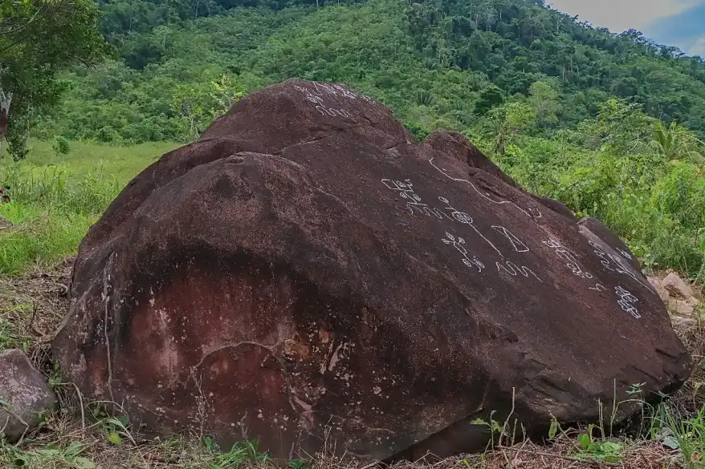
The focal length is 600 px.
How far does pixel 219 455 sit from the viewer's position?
7.48 ft

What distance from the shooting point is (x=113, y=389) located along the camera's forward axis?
2447 millimetres

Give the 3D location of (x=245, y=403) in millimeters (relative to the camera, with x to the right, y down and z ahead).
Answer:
(-421, 665, 2338)

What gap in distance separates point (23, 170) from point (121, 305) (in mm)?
8985

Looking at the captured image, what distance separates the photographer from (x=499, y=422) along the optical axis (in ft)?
7.73

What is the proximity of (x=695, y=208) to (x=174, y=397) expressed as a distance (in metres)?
4.60

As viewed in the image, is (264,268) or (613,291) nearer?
(264,268)

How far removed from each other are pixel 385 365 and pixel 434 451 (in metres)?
0.42

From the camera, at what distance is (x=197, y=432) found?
2382 millimetres

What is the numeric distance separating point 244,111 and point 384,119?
94 centimetres

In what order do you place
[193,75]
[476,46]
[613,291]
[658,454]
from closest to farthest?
[658,454]
[613,291]
[193,75]
[476,46]

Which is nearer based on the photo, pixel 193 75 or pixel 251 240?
pixel 251 240

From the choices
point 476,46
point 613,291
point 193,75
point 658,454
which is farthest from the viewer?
point 476,46

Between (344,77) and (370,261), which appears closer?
(370,261)

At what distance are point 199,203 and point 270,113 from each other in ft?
4.09

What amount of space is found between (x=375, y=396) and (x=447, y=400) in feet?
0.93

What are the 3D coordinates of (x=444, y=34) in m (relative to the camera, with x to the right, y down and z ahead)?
(4.54, -9.91, 29.47)

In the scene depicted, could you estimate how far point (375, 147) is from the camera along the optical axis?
11.3 feet

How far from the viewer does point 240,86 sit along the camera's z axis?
583 inches

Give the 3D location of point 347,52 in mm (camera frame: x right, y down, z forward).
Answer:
(-237, -8271, 27091)

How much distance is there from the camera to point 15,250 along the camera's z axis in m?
4.15

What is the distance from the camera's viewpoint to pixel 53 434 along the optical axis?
7.76 feet

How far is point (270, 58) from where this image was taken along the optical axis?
25.5 meters
